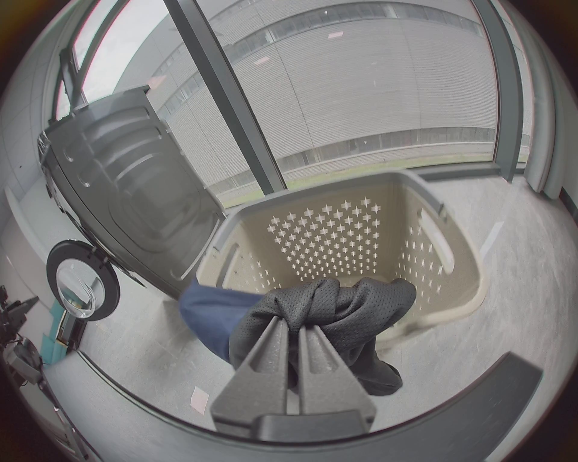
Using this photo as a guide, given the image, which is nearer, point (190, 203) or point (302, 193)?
point (302, 193)

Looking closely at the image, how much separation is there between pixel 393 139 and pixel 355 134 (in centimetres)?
20.5

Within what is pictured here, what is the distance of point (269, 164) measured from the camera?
0.81 m

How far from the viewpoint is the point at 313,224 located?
13.97 inches

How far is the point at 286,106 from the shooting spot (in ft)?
2.09

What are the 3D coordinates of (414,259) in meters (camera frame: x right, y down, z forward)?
(0.242, 0.056, 0.249)

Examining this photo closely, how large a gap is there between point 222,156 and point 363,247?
3.059 ft

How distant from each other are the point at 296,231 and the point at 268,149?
0.64 meters

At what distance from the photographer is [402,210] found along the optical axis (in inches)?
10.14

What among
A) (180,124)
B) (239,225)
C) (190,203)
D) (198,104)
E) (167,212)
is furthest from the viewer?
(180,124)

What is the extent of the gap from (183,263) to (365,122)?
0.97 metres

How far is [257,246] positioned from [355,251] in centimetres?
25.6

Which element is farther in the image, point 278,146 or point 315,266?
point 278,146

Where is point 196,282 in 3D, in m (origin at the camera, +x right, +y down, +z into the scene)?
(-0.151, 0.085, 0.224)

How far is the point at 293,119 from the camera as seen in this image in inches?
26.79

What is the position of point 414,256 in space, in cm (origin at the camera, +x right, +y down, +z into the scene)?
(24.1, 5.1, 25.0)

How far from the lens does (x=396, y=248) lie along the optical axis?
0.32 metres

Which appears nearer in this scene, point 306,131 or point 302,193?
point 302,193

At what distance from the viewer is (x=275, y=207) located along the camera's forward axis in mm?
337

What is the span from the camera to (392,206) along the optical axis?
273 mm

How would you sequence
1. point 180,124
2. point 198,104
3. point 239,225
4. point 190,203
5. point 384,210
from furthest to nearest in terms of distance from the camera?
point 180,124 → point 198,104 → point 190,203 → point 239,225 → point 384,210

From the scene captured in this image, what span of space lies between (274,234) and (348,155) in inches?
26.18

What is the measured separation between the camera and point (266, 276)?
1.362ft
